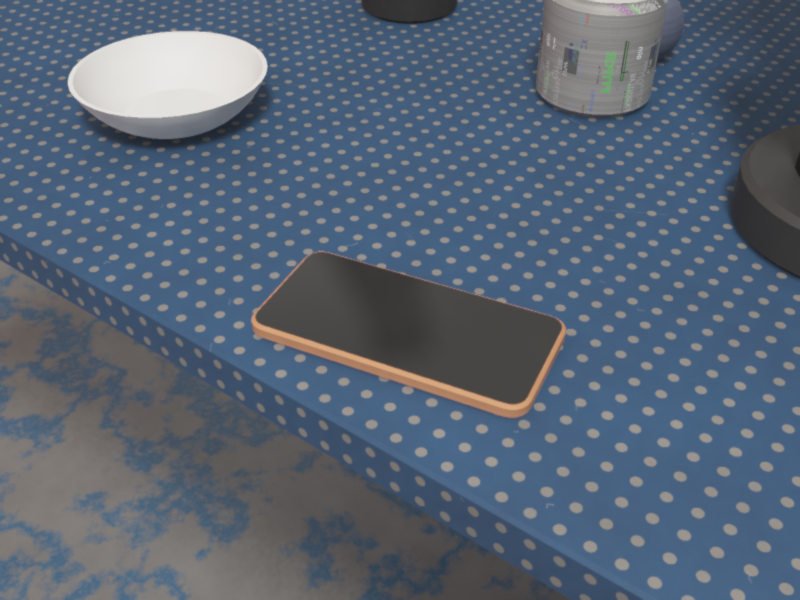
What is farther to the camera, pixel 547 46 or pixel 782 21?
pixel 782 21

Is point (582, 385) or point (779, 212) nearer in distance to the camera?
point (582, 385)

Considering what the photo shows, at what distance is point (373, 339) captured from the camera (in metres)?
0.466

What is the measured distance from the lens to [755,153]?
21.90 inches

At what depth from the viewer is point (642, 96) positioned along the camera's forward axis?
2.162ft

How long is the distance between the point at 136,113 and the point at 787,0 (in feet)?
1.887

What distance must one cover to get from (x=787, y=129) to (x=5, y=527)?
1.150 metres

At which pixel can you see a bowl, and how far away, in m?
(169,82), 0.689 m

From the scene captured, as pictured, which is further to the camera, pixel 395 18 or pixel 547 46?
pixel 395 18

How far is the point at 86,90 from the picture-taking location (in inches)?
25.32

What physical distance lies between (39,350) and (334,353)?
126.7cm

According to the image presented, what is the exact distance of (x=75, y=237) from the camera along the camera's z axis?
21.59 inches

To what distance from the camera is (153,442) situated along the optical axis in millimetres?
1425

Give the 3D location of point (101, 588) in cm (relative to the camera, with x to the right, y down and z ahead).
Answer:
(-39.1, 37.8, 122.6)

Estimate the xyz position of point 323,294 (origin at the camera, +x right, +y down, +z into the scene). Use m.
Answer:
(-0.040, -0.003, 0.494)

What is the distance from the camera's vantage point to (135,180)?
0.597 metres

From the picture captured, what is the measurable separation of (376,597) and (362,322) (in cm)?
83.0

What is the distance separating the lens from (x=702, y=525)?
15.30 inches
